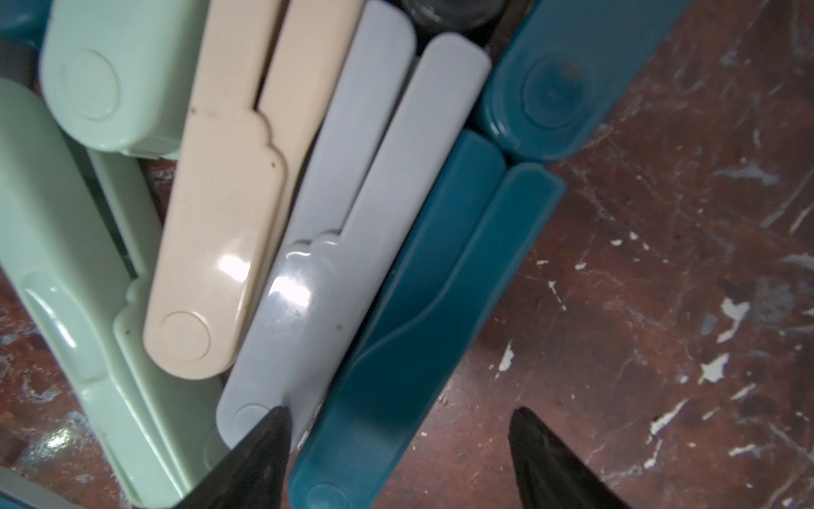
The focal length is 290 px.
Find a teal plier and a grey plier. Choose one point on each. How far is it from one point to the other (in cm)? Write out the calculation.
Teal plier: at (410, 309), depth ≈ 8.7 cm
Grey plier: at (316, 264), depth ≈ 8.6 cm
Gap across the image ≈ 3.1 cm
Depth gap = 8.7 - 8.6 = 0.1 cm
Straight-line distance = √(gap across the image² + depth gap²) = √(3.1² + 0.1²) = 3.1 cm
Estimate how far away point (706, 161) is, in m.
0.099
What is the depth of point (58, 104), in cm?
7.8
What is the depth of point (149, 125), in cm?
8.1
